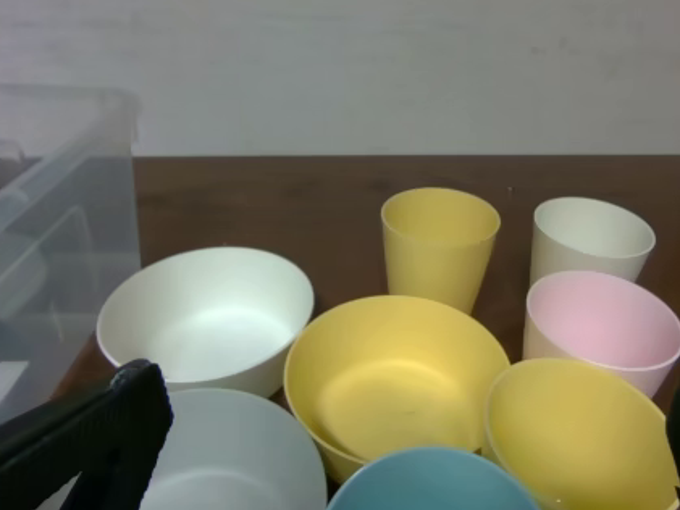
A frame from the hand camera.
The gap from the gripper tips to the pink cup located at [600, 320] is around 9 inches.
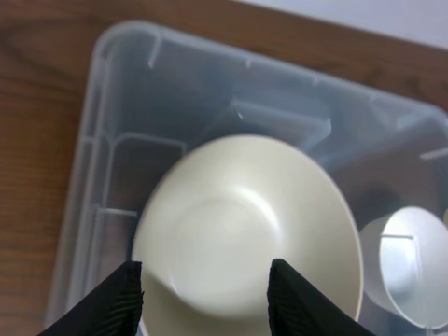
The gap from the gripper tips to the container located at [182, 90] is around 6 inches.
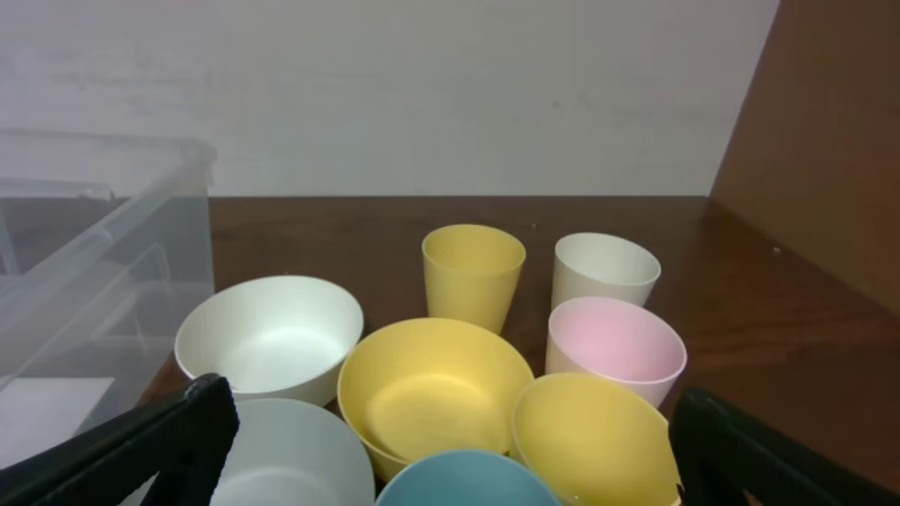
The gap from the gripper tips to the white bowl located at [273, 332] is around 12 inches.
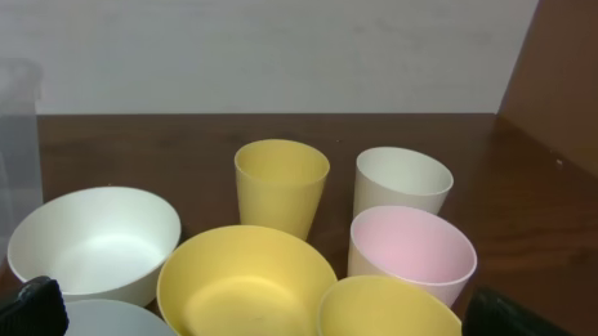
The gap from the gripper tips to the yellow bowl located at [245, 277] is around 10 inches.
